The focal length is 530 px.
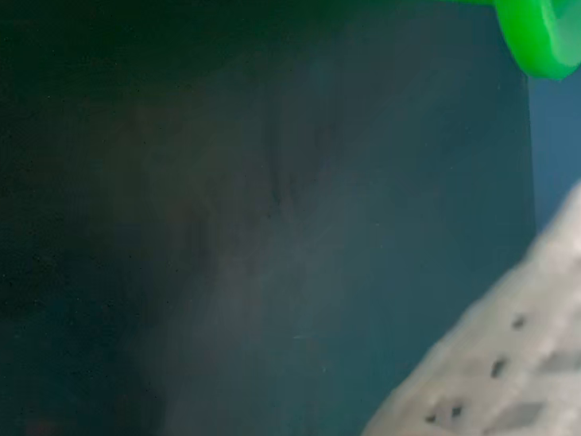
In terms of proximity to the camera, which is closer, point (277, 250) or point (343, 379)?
point (277, 250)

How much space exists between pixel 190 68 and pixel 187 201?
0.035 meters

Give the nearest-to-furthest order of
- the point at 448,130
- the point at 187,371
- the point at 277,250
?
the point at 187,371 < the point at 277,250 < the point at 448,130

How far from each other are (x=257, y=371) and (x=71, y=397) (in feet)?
0.206

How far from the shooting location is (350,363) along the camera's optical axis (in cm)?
23.5

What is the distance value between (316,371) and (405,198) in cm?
9.8

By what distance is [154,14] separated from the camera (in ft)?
0.505

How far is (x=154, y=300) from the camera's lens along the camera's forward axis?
15.7 centimetres

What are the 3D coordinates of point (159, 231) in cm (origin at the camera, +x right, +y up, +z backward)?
(-3.2, -0.4, -15.7)

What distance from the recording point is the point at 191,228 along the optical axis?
16.5cm

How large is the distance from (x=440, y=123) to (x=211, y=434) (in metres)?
0.203

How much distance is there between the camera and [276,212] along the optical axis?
7.59 inches

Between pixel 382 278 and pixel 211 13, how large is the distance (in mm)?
136

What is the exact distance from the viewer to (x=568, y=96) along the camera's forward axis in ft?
1.519

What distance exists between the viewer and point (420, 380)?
8.2 cm

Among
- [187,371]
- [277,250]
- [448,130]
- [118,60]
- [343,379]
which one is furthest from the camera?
[448,130]

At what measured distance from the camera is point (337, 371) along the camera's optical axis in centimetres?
22.7

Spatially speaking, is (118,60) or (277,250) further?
(277,250)

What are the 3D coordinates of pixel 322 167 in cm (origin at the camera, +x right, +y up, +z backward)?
(1.4, 1.8, -21.3)

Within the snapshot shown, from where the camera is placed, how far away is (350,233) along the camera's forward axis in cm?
23.1

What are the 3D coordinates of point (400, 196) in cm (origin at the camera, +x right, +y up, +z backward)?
(5.6, 1.0, -26.5)

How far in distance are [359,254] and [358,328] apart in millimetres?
32
